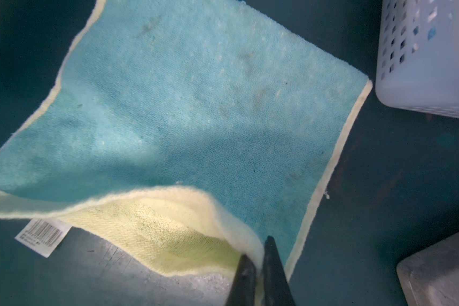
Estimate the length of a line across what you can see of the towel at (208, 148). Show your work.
Real span ~ 25.0 cm
Edge pixels: (55, 83), (322, 197)
Span in the image = sqrt((322 - 55)**2 + (197 - 83)**2) = 290 px
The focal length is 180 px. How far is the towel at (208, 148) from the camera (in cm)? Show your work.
Distance from the camera = focal length * real span / span in the image = 180 * 25.0 / 290 = 15.5 cm
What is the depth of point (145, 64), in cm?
15.7
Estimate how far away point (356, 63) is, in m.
0.178
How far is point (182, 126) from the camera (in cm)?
15.6
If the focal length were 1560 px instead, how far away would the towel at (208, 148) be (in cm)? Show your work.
Distance from the camera = focal length * real span / span in the image = 1560 * 25.0 / 290 = 134.5 cm
